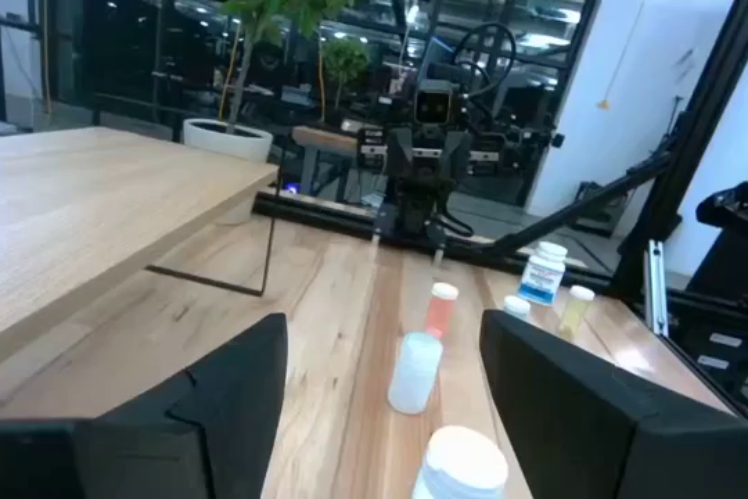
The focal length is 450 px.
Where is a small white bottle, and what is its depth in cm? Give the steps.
Pixel: (546, 268)
Endpoints: (534, 301), (553, 244)
Apparent size = sqrt((553 - 534)^2 + (301 - 244)^2) = 60 px
Actual size: about 8.9 cm
Distance = focal length * actual size / apparent size = 450 * 8.9 / 60 = 66.8 cm
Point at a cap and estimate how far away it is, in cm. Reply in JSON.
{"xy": [443, 290], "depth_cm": 46.6}
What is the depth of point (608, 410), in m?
0.06
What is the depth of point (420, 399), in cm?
36.3
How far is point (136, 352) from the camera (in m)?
0.37
